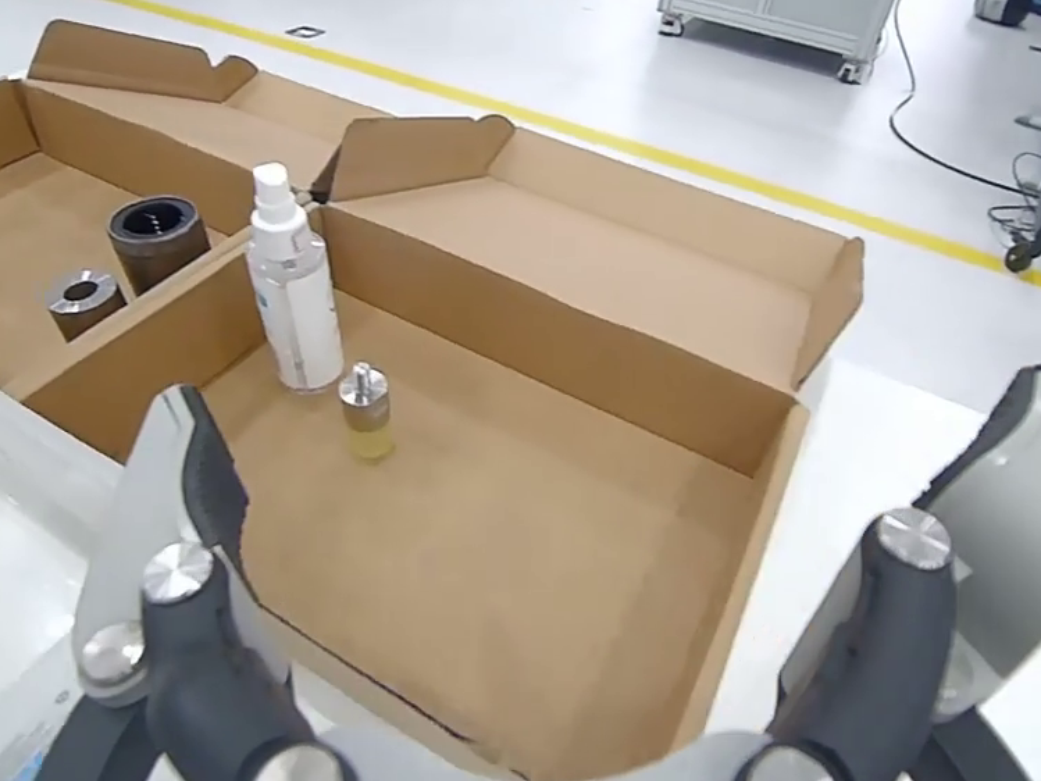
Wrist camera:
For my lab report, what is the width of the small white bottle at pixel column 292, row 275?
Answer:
about 3.8 centimetres
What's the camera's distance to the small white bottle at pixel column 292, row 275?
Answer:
about 34.2 centimetres
